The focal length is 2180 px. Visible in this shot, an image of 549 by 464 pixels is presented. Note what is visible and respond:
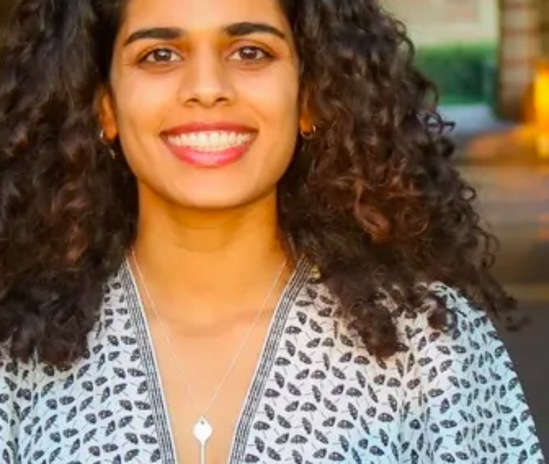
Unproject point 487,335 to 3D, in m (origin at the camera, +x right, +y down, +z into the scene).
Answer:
(0.24, 0.12, 2.49)

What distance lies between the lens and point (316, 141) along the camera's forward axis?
2610 millimetres

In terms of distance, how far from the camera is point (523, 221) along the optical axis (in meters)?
19.1

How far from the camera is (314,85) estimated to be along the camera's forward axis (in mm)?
2559

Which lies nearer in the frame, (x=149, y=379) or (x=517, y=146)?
(x=149, y=379)

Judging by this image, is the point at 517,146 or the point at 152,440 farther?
the point at 517,146

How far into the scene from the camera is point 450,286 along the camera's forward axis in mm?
2537

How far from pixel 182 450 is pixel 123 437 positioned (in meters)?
0.07

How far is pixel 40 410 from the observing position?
96.3 inches

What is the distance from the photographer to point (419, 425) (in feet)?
8.01

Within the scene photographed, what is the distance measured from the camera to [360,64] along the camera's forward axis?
8.34 ft

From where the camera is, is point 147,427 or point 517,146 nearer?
point 147,427

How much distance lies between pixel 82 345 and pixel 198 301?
158mm

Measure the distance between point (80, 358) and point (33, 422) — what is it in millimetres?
90

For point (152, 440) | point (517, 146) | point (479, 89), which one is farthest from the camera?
point (479, 89)

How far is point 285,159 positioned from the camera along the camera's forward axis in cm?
251

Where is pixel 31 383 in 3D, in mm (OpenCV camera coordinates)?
(-274, 171, 2466)

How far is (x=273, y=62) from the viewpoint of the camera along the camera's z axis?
2502 mm

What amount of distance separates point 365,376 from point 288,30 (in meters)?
0.41

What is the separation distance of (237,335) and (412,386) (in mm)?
210

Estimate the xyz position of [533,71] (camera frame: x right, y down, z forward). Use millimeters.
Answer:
(4584, -2851, 38700)

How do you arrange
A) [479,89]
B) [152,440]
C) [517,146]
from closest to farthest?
1. [152,440]
2. [517,146]
3. [479,89]

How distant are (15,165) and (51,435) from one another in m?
0.37
